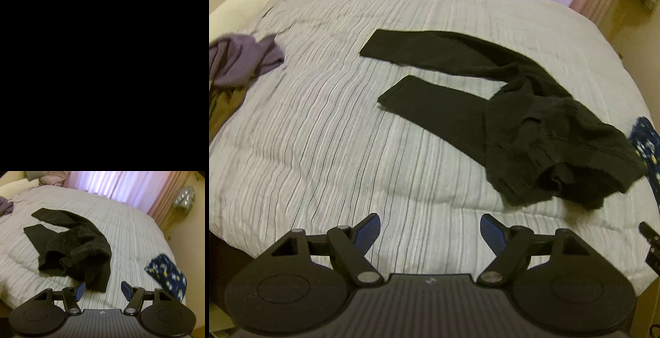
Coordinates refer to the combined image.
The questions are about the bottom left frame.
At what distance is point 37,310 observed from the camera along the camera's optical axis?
49mm

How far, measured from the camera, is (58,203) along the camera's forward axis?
680 mm

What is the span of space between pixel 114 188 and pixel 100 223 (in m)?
1.386

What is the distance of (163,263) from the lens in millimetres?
462

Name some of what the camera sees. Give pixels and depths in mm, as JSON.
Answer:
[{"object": "folded navy patterned garment", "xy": [169, 277], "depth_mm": 406}]

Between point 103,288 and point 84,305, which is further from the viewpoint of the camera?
point 103,288

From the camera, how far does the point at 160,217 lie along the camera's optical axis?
161.7 centimetres

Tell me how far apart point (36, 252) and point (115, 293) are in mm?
343

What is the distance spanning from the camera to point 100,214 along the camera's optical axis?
740 millimetres

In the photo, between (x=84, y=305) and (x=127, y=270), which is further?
(x=127, y=270)

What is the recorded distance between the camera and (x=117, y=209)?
955mm

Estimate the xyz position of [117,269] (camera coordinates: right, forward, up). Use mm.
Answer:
(66, 419, -41)

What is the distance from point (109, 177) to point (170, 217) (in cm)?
149.1

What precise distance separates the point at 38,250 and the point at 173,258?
0.965 meters

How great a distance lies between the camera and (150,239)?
2.394 feet

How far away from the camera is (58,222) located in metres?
0.493

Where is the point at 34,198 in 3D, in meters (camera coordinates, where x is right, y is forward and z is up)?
(-0.707, 0.640, 0.636)

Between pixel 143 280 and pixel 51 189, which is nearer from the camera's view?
pixel 143 280
